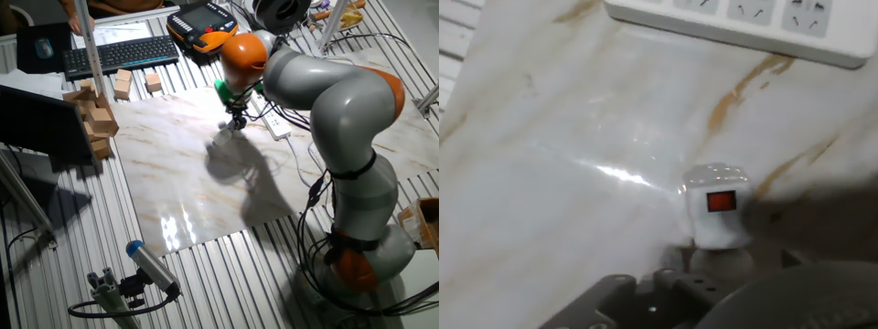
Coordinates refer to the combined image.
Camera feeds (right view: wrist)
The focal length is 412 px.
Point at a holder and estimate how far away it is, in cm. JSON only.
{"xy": [718, 215], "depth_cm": 26.5}
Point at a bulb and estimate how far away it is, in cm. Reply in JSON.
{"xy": [722, 263], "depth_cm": 28.5}
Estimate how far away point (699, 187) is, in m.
0.26
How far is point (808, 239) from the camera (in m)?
0.33
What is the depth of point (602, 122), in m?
0.34
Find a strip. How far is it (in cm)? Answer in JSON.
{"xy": [756, 22], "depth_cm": 31.4}
